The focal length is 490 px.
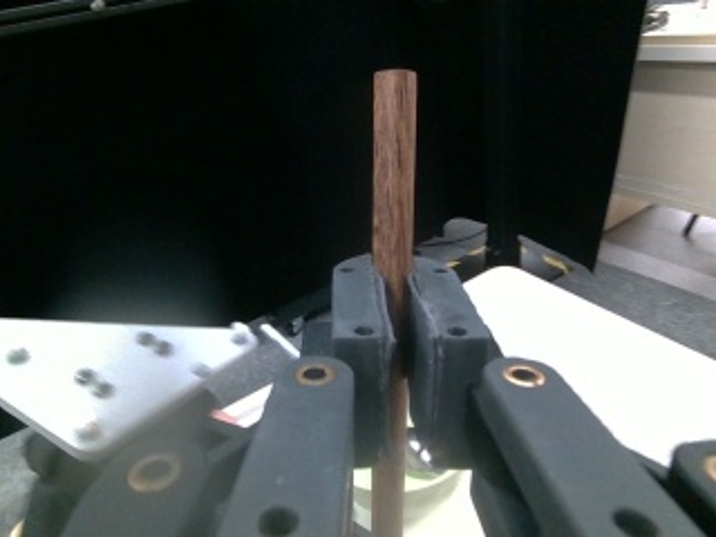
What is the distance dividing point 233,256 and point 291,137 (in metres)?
0.36

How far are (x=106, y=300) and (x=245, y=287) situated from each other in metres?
0.37

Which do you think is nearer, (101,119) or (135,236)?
(101,119)

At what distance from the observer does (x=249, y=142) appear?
1256 mm

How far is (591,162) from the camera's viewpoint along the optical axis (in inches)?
52.13

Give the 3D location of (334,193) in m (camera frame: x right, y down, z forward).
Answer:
(-0.070, -0.224, 1.452)

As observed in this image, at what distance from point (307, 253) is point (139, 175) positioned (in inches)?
20.96

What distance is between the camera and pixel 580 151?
1340 mm

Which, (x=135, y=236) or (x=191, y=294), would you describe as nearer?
(x=135, y=236)

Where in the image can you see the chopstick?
(392, 168)

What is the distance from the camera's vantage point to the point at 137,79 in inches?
41.99

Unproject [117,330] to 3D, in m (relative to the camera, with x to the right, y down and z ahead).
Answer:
(-0.081, 0.021, 0.162)

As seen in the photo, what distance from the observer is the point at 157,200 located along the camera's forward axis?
3.886ft

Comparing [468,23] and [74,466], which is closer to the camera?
[74,466]

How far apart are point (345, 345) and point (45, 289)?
1.28m

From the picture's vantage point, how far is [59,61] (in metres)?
0.97

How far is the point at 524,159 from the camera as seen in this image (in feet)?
5.00

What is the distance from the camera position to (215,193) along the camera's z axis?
1257mm
